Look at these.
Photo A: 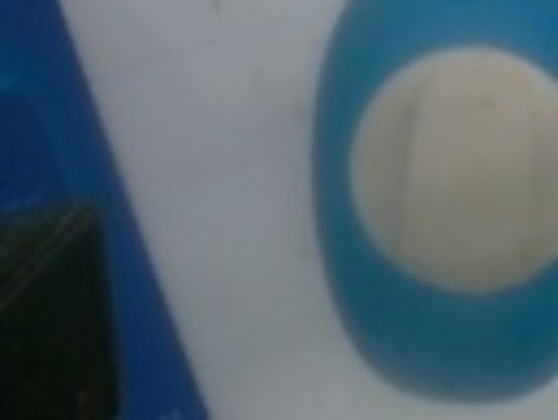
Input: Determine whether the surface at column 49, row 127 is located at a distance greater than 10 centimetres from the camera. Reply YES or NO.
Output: YES
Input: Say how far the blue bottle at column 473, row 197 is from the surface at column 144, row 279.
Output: It's about 21.5 centimetres.
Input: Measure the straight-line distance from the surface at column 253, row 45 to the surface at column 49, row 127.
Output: Around 6.9 centimetres.
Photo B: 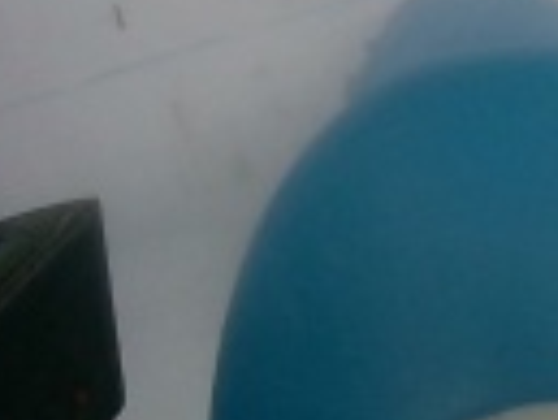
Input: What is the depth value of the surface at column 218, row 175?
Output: Its depth is about 23.4 centimetres.
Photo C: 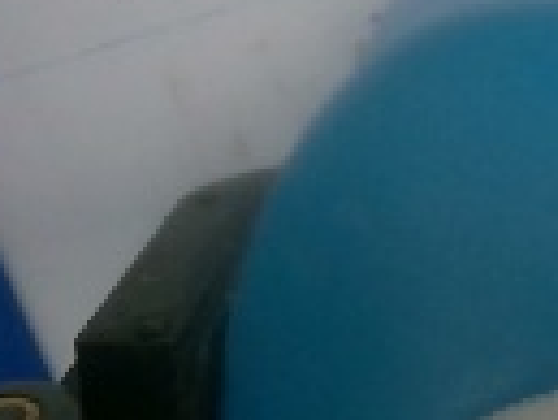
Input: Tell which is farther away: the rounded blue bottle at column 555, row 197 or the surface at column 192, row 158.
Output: That's the surface at column 192, row 158.
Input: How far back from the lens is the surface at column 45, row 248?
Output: It's 24.0 centimetres away.
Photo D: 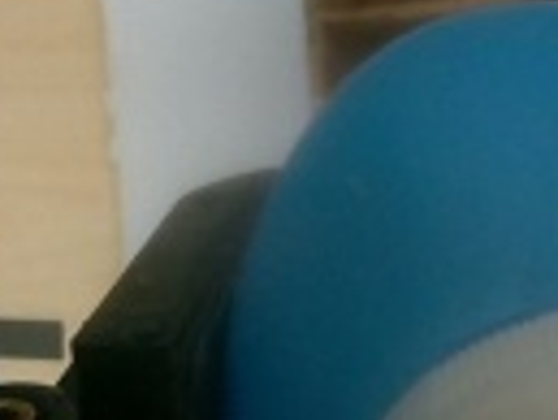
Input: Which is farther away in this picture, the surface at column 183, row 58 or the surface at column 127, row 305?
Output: The surface at column 183, row 58.
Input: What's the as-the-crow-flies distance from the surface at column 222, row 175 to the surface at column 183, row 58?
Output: ~6.1 centimetres
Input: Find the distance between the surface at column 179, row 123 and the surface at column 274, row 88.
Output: roughly 5.2 centimetres
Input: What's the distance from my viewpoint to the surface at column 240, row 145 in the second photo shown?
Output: 23.1 centimetres or so.
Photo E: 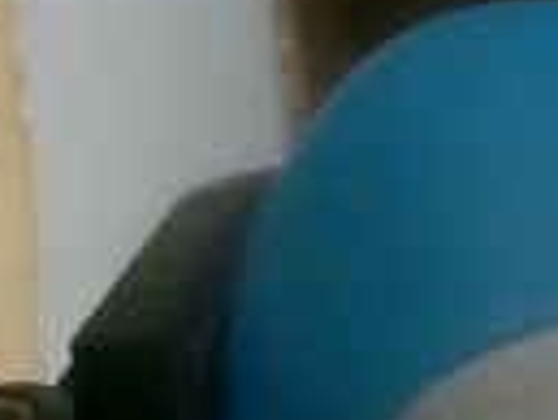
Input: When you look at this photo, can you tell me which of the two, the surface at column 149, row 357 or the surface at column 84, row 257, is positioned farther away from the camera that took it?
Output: I think the surface at column 84, row 257.
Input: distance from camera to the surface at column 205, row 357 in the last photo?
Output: Depth: 8.0 centimetres.
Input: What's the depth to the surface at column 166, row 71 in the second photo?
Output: Its depth is about 22.9 centimetres.
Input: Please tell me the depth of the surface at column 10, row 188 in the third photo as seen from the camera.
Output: The camera is 23.7 centimetres from the surface at column 10, row 188 in the third photo.
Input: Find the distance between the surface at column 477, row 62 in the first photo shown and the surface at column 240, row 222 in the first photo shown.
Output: Close to 21.1 centimetres.
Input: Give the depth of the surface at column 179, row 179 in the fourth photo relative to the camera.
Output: Estimated at 48.8 centimetres.
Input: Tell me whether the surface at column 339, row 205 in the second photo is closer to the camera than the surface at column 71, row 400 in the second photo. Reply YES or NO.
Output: YES
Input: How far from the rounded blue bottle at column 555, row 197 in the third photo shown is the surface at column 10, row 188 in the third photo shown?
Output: Straight line: 18.9 centimetres.
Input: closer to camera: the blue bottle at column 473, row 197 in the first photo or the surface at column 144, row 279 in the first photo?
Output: The blue bottle at column 473, row 197 in the first photo is closer.
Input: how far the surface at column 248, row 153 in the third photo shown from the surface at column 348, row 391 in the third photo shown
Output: I'd say 15.9 centimetres.
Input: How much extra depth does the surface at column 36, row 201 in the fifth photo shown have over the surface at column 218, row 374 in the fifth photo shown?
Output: Looks like 32.5 centimetres.
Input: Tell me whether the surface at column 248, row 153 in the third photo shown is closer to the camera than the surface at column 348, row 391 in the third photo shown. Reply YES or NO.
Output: NO
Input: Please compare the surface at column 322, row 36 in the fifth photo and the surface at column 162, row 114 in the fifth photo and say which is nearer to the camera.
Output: The surface at column 322, row 36 in the fifth photo, by the look of it.
